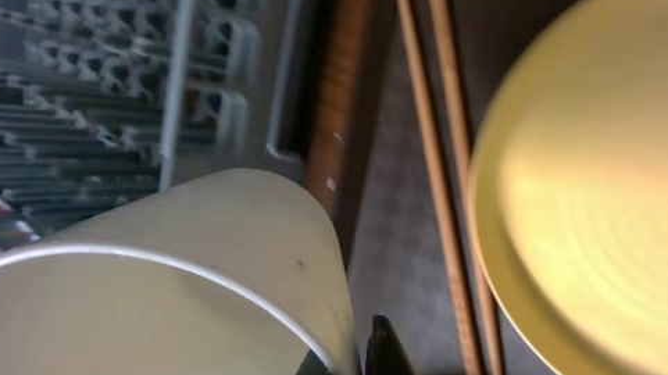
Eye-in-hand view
Input: Work out how far point (653, 345) is from the camera's viewpoint. Use m. No need to be exact. Answer in a sentence.
Output: The camera is separated from point (653, 345) by 0.19 m.
Input: depth check: point (170, 14) beyond point (547, 42)?
Output: yes
Input: Range to point (585, 47) (m)? No need to be exact. Answer in a sentence.
Output: The camera sees point (585, 47) at a depth of 0.19 m.
Input: Taking depth into account, what's the distance between point (522, 118) and point (547, 42) (m)? No need to be exact. Answer in a sentence.
Output: Point (522, 118) and point (547, 42) sit about 0.04 m from each other.
Input: Has point (653, 189) got more than 0.4 m of space between it and the camera?
Output: no
Input: What is the distance between the camera and point (561, 347) (m)? No need to be exact. Answer in a sentence.
Output: The range from the camera to point (561, 347) is 0.20 m.
Input: Where along the depth axis is point (522, 118), counting from the camera (m)? No need to be exact. Answer in a sentence.
Output: Point (522, 118) appears at a camera distance of 0.21 m.
Input: How far does point (585, 47) sit from point (653, 189) (m)? No need to be exact. Answer in a sentence.
Output: A straight line from point (653, 189) to point (585, 47) would be 0.07 m long.
